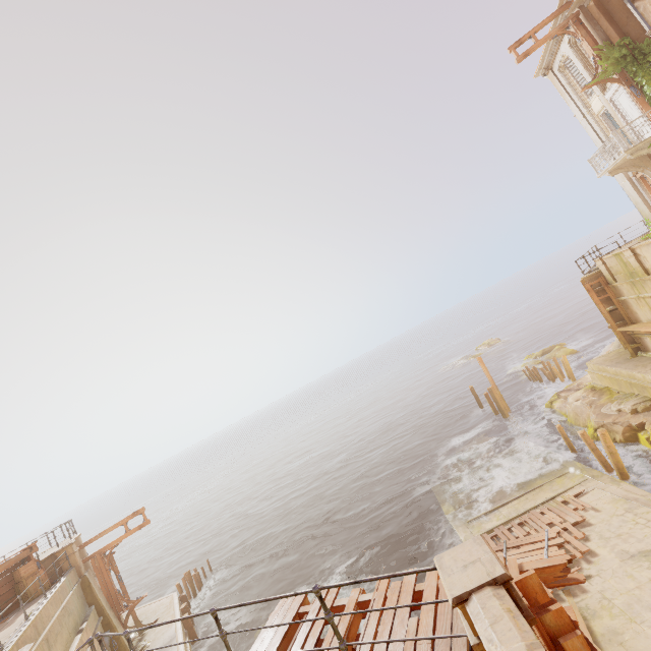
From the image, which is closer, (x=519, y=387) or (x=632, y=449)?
(x=632, y=449)

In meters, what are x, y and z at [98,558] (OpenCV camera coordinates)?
(-12.52, 12.85, 17.92)

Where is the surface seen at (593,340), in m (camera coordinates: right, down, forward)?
(30.31, 1.67, 36.81)

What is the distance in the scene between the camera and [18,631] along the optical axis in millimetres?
10336

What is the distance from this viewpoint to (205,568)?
31016mm

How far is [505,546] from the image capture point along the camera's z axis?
12.8 m

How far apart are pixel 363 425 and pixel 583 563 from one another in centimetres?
4575

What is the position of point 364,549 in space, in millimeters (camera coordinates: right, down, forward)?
(2480, 14201, 20609)

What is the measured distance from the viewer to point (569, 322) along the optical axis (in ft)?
166

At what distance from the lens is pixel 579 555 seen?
10.6 m

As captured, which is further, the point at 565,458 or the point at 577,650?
the point at 565,458

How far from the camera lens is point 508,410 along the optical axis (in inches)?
1065

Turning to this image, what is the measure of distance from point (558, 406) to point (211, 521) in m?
46.1

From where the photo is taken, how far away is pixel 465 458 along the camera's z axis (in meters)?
24.5

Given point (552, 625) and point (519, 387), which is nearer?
point (552, 625)

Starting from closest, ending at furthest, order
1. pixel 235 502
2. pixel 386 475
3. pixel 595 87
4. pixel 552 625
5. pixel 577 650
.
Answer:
pixel 577 650 < pixel 552 625 < pixel 595 87 < pixel 386 475 < pixel 235 502

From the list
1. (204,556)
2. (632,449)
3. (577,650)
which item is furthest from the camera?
(204,556)

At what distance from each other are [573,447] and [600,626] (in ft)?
36.8

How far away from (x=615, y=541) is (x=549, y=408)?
47.6 ft

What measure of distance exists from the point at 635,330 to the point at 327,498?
27.8 m

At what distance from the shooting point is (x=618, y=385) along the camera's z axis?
1798cm

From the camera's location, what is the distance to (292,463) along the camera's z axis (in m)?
55.5

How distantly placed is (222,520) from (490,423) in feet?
120
